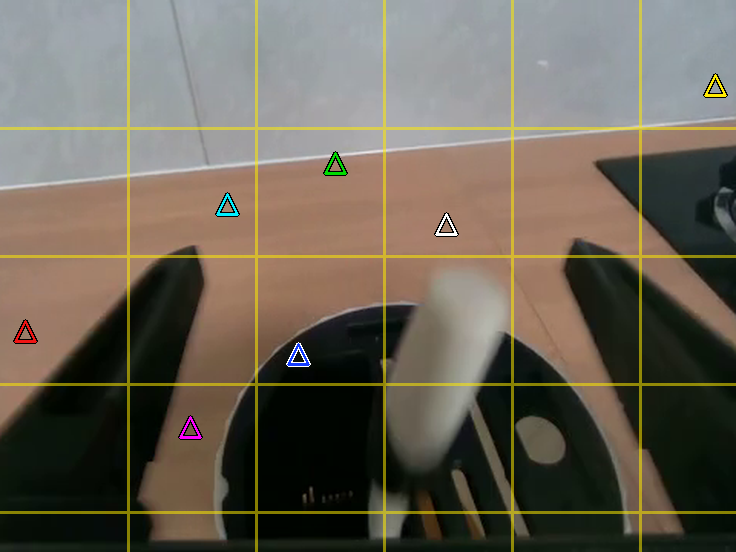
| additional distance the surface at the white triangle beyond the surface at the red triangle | 160 millimeters |
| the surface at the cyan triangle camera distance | 597 millimeters |
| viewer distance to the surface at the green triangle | 677 millimeters |
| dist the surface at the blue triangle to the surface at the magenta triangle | 227 millimeters |
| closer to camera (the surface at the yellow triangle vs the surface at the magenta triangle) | the surface at the magenta triangle |
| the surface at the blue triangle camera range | 209 millimeters |
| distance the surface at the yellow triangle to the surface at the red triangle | 974 millimeters |
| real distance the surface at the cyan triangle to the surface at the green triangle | 162 millimeters |
